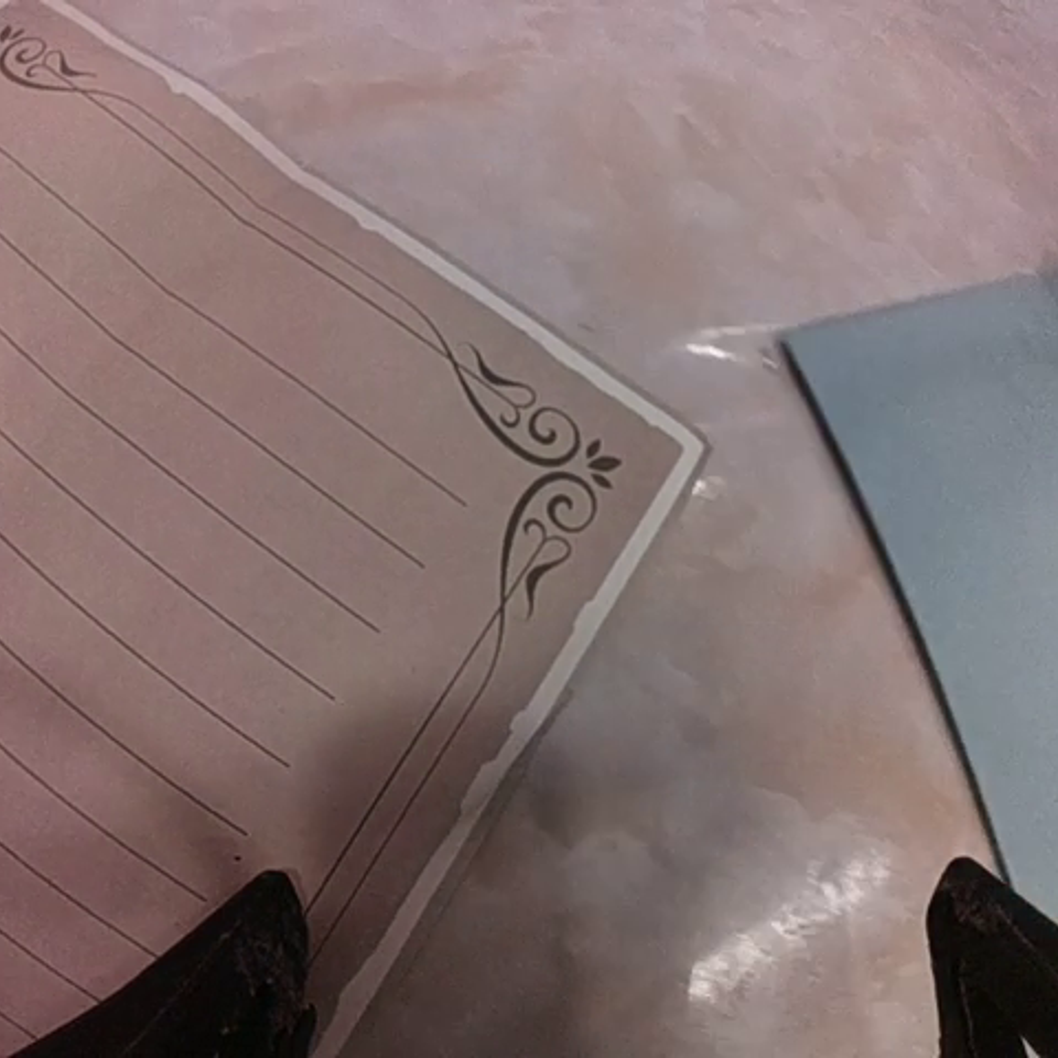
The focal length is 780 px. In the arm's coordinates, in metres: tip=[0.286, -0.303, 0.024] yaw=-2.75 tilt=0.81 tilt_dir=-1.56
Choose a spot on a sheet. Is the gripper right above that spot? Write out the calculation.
Sheet: at (278, 523)
Going straight down, the gripper lands at: (572, 893)
Gap right in the image: about -0.045 m
Gap up in the image: about 0.055 m
Image right, in the arm's axes = (cos(yaw), sin(yaw)) = (cos(-2.75), sin(-2.75)) = (-0.924, -0.382)
Image up, in the arm's axes = (-sin(yaw), cos(yaw)) = (0.382, -0.924)
Move = gap right * image right + gap up * image up = -0.045 * (-0.924, -0.382) + 0.055 * (0.382, -0.924) = (0.063, -0.034) m
Target = tip + move = (0.286, -0.303) + (0.063, -0.034) = (0.349, -0.337) m
Length of the move = sqrt(0.063^2 + (-0.034)^2) = 0.072 m
Lined up (within 0.02 m)? 0.072 >= 0.02, so no
